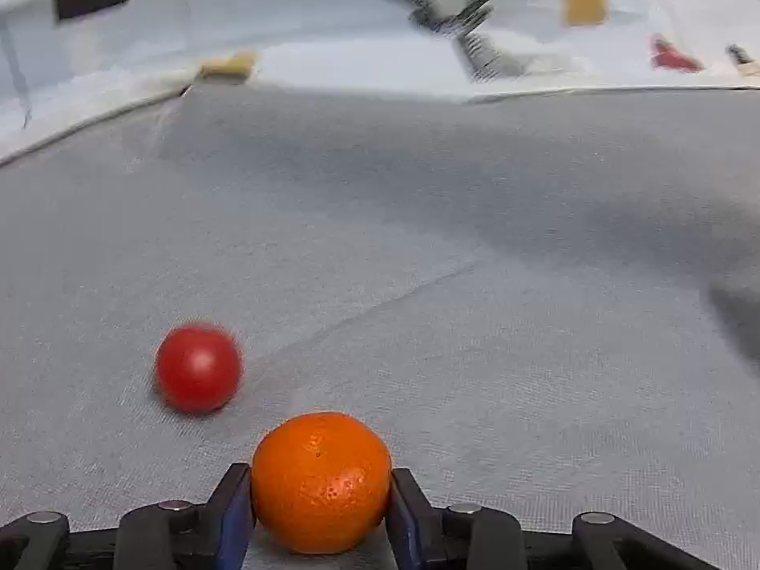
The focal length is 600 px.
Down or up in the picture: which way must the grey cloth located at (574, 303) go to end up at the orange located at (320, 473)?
down

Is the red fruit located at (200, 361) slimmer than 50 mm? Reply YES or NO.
YES

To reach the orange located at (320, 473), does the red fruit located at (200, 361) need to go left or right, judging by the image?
right

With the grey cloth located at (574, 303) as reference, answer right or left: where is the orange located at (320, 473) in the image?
left

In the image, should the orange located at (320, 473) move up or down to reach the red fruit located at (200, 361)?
up

